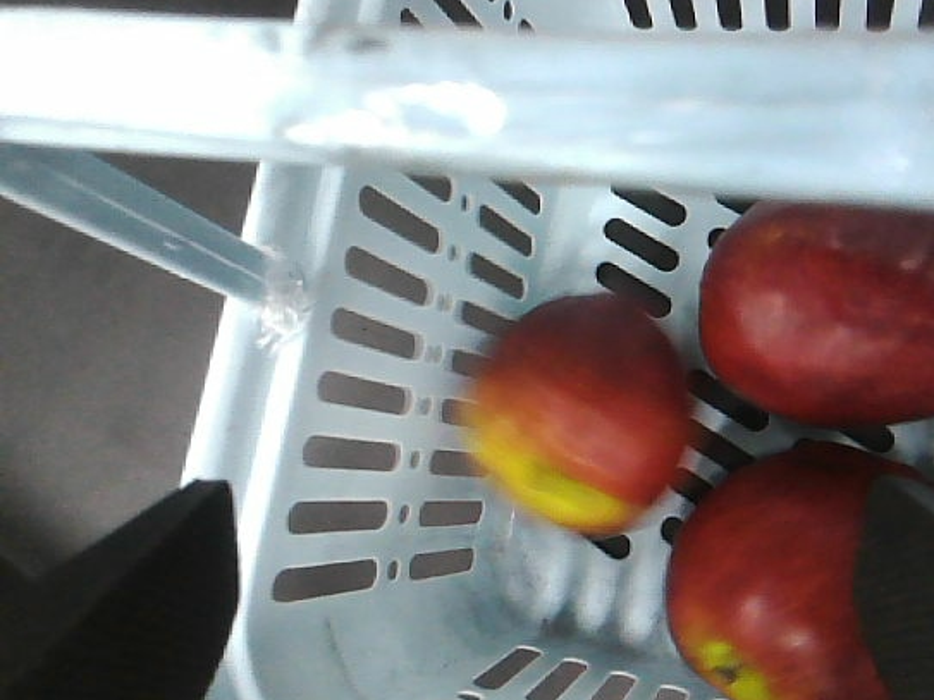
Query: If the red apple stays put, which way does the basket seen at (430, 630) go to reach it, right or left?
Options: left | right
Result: right
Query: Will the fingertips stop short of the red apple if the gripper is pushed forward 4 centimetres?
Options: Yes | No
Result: Yes
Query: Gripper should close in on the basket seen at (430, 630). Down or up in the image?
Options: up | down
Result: down
